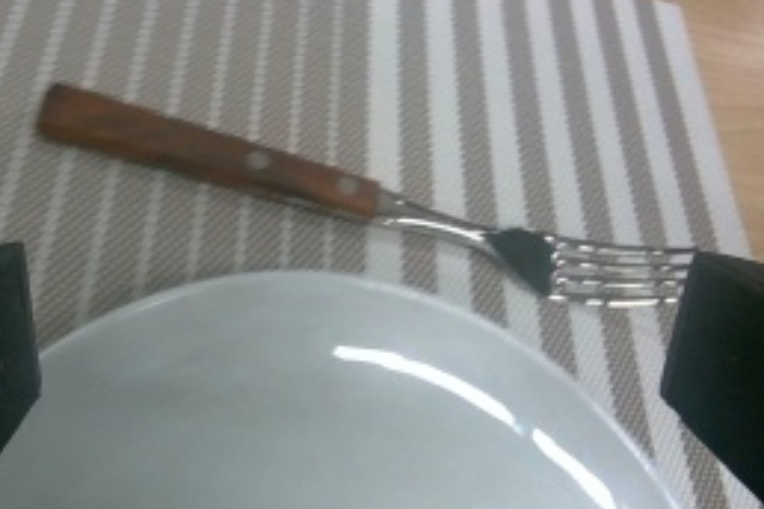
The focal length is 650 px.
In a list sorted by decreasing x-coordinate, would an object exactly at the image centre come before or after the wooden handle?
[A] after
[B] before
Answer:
B
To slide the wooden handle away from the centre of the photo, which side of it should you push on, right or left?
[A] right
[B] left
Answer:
A
